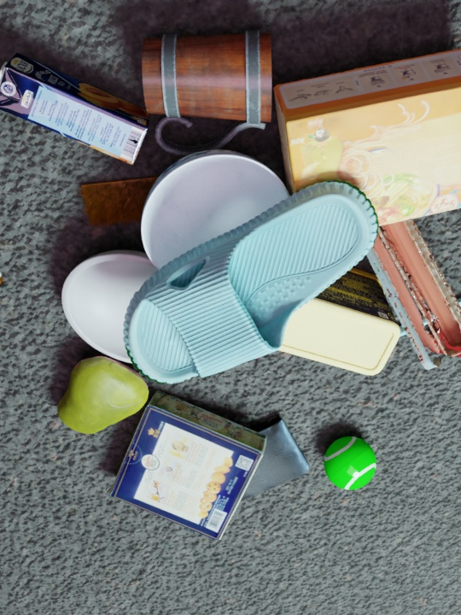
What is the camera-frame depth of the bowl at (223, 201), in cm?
76.1
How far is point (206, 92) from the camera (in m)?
0.680
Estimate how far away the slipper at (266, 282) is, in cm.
72.2
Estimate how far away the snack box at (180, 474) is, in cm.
93.0
